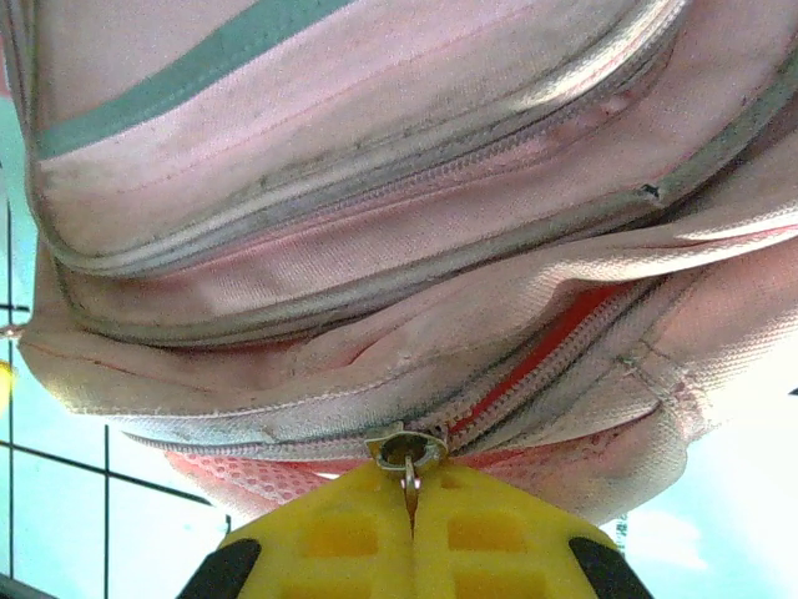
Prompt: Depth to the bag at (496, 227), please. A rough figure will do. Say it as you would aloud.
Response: four inches

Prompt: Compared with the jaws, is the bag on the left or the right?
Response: right

